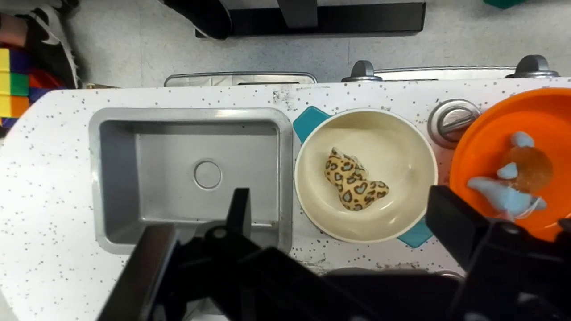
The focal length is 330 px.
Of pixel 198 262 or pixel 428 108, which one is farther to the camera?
pixel 428 108

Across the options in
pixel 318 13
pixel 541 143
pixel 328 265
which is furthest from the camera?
pixel 318 13

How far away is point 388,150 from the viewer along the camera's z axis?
347mm

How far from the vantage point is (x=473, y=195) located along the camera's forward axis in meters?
0.33

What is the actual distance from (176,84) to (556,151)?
50.3cm

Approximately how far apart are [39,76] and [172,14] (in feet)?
1.34

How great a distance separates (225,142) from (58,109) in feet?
0.70

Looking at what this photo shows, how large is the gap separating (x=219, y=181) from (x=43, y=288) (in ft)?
0.92

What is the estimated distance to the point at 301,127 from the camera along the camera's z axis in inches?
14.86

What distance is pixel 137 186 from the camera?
1.623 feet

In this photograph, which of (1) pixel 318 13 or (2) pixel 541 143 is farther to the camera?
(1) pixel 318 13

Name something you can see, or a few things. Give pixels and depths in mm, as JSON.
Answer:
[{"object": "grey sink", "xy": [285, 187], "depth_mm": 403}, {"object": "orange bowl", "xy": [473, 134], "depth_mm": 322}, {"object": "leopard-print toy", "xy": [357, 187], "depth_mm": 349}]

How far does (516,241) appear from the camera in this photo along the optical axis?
109 mm

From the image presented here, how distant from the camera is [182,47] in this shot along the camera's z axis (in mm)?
978

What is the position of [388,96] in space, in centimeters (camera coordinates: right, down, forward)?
(11.5, -7.2, 36.5)

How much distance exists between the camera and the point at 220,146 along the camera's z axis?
0.48 m

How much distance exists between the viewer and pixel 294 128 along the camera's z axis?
0.38m

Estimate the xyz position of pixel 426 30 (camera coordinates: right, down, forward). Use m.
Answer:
(0.386, -0.357, 0.894)
